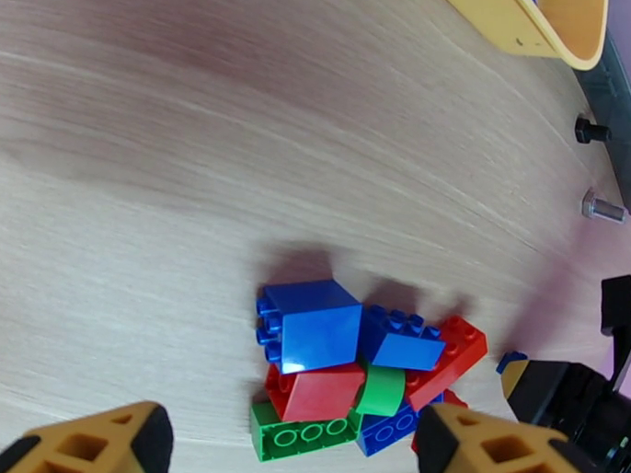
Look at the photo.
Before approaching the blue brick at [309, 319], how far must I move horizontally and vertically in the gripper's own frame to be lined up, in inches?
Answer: right: 0.2 inches and down: 0.9 inches
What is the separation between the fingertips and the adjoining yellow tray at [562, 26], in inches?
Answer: ~10.7 inches
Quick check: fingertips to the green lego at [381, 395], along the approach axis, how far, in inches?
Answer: ~3.1 inches
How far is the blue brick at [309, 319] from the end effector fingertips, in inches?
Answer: ~3.0 inches
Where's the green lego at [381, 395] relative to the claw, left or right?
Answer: right
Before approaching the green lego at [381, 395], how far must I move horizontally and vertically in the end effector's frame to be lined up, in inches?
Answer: right: 1.9 inches and down: 3.4 inches
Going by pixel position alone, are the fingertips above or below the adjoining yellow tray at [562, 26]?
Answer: below
